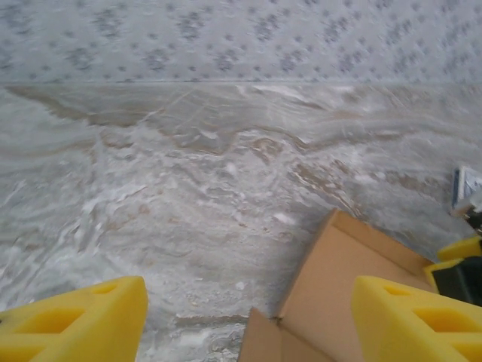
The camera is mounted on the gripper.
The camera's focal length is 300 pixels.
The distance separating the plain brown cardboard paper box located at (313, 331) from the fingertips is 32.6 cm.
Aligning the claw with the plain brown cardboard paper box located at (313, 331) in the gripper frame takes 8.3 cm right and 25.7 cm down.
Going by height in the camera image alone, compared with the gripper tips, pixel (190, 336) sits lower.
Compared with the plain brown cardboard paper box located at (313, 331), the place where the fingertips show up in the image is higher.
